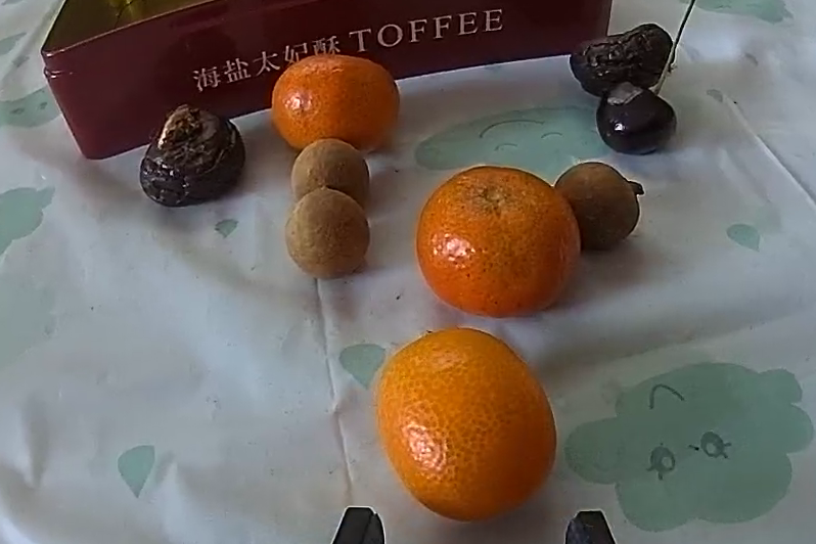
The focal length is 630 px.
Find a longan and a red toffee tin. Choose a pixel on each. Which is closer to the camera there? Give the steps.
Longan: at (598, 204), depth ~ 16.8 cm
Red toffee tin: at (347, 31), depth ~ 20.8 cm
Depths: 16.8 < 20.8
Answer: longan
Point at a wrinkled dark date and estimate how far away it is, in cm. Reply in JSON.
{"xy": [192, 159], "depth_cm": 18.1}
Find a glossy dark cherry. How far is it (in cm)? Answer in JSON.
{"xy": [636, 117], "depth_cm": 19.4}
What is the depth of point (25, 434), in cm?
14.7
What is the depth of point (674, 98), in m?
0.23
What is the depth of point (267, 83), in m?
0.21
